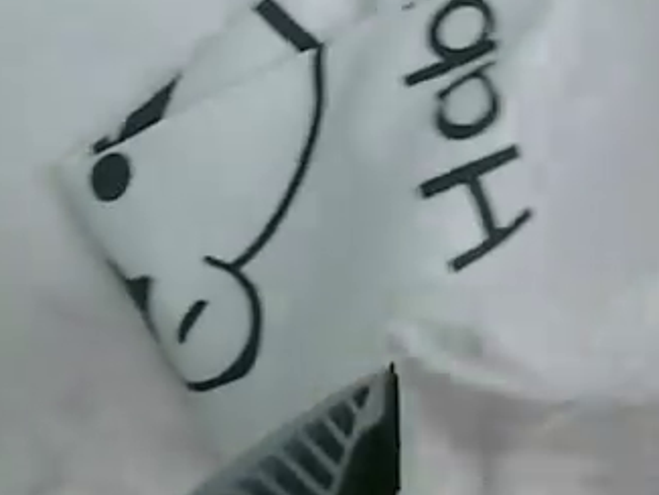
Question: What's the range from the camera to the folded white shirt seen at (653, 108)? I need it in centimeters.
Answer: ~17.9 centimeters.

Question: Please report the distance between the lens and point (599, 7). I need it in centimeters.
Answer: ~18.0 centimeters.

Question: So how far away from us is point (343, 303) in this picture? I need it in centimeters.
Answer: ~19.5 centimeters.

Question: what is distance of point (268, 382) to the camera
I need it in centimeters.
Answer: ~20.6 centimeters.

Question: depth of point (465, 110)
I need it in centimeters.
Answer: ~18.3 centimeters.

